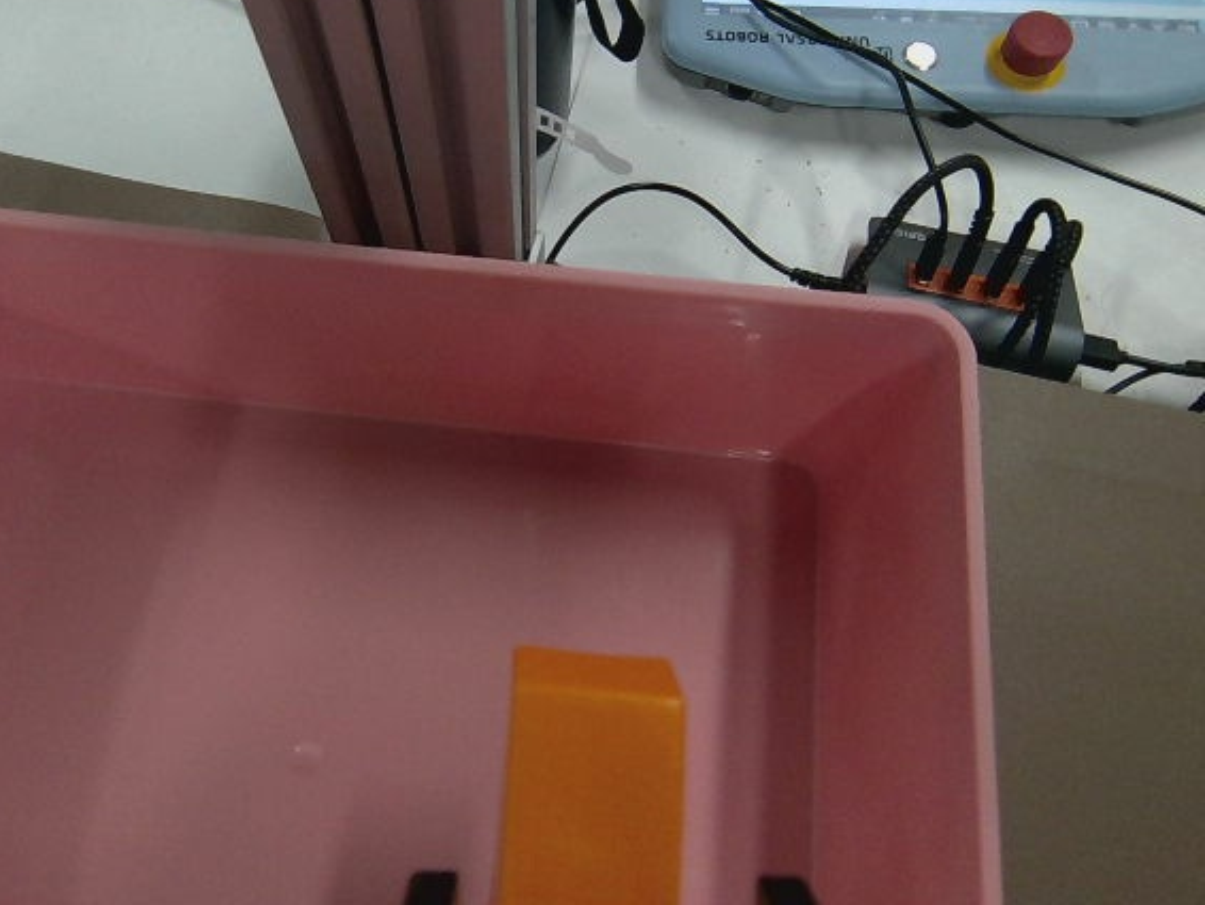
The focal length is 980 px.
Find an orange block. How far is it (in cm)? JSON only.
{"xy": [597, 722], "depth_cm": 14.1}
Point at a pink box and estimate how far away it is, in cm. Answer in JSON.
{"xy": [213, 520], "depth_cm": 32.2}
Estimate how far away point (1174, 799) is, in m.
0.29
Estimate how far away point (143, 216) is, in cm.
36.9
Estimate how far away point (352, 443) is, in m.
0.33
